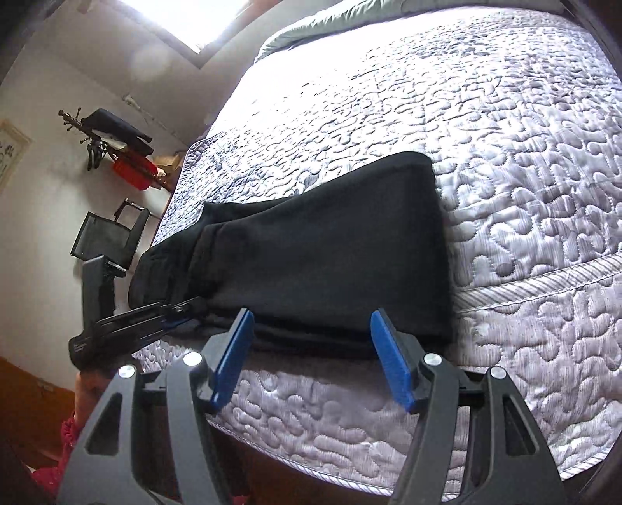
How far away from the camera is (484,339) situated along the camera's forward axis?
124 millimetres

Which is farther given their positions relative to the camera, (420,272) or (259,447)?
(259,447)

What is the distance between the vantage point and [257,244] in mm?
246

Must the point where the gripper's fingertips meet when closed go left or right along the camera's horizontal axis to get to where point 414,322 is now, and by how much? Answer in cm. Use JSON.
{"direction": "right", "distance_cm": 6.4}

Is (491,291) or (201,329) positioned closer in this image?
(491,291)

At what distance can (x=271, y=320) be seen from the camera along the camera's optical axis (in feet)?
0.669

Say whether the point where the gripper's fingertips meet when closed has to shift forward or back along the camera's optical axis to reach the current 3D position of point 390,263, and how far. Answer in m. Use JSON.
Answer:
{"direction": "forward", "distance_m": 0.034}

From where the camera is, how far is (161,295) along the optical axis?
0.376 meters

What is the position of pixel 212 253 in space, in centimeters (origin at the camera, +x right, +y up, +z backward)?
(-12.6, 0.1, -28.2)

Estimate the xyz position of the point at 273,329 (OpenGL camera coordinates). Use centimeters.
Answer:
(-3.5, -6.6, -20.3)

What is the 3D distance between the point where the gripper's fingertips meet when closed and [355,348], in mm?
53

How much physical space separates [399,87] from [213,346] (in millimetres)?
378

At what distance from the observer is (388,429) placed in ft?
0.437

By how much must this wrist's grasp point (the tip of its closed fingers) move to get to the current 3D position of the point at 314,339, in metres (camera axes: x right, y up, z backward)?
(0.000, -0.030, -0.048)

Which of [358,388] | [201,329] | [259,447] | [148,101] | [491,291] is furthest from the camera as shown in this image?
[148,101]

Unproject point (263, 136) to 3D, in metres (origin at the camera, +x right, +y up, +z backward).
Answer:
(-0.107, 0.255, -0.464)

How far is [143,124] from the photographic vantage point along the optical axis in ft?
6.183

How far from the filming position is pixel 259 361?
218 mm

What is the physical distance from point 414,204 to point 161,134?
301.5 cm

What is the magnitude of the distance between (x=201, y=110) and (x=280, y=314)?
2.640 m

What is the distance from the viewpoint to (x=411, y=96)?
24.6 centimetres

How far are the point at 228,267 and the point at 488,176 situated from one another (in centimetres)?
28.2

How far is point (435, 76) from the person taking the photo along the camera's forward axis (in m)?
0.235

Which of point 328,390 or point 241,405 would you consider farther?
point 241,405

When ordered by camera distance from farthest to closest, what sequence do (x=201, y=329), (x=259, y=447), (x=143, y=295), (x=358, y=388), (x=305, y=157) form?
(x=143, y=295) > (x=305, y=157) > (x=201, y=329) > (x=259, y=447) > (x=358, y=388)

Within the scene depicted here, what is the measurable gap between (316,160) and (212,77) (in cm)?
227.0

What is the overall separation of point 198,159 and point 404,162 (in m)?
0.810
